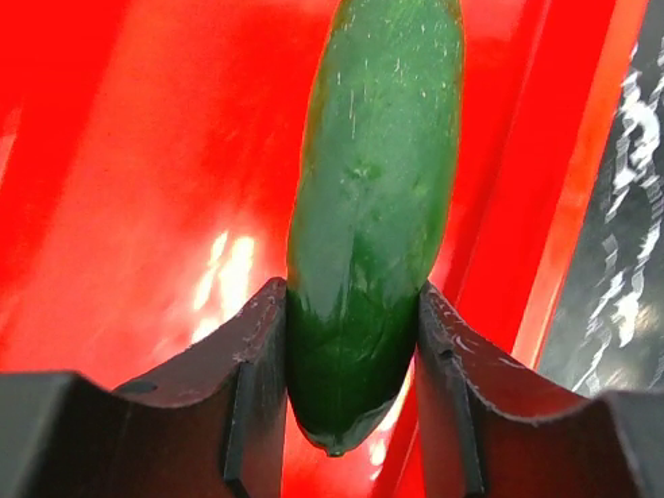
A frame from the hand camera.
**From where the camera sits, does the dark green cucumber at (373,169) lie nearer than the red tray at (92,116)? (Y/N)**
Y

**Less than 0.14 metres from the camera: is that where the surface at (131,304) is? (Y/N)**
N

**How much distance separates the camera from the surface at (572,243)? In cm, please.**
It's roughly 20.7 centimetres from the lens.

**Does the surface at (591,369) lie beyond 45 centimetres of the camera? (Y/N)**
N

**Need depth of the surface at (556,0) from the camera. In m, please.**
Roughly 0.271 metres from the viewpoint.

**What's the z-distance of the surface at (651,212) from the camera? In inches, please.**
11.1 inches or so.

